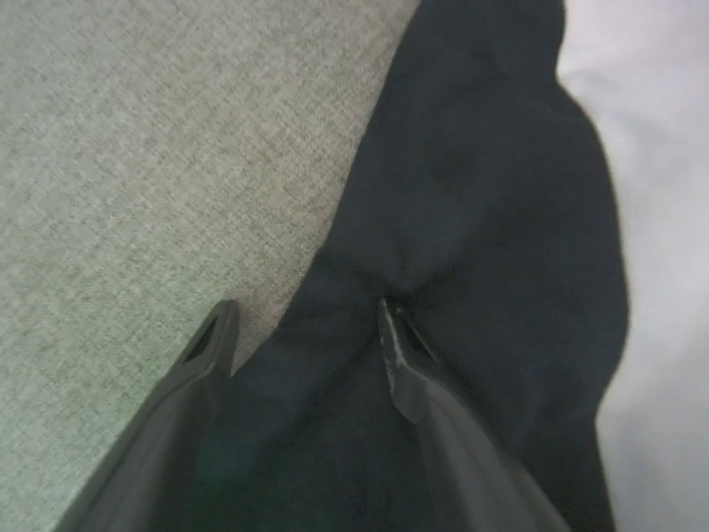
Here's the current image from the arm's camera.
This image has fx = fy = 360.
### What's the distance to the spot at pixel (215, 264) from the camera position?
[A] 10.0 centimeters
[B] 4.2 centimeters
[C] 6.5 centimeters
A

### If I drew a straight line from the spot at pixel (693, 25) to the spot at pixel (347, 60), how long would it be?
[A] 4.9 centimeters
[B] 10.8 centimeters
B

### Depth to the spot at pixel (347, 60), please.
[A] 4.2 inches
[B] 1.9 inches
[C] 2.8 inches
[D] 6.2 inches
A

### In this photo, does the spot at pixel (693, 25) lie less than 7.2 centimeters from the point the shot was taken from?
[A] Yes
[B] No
B

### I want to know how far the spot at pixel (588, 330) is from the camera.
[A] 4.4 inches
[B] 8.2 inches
A

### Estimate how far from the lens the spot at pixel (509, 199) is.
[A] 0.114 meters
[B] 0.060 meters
A

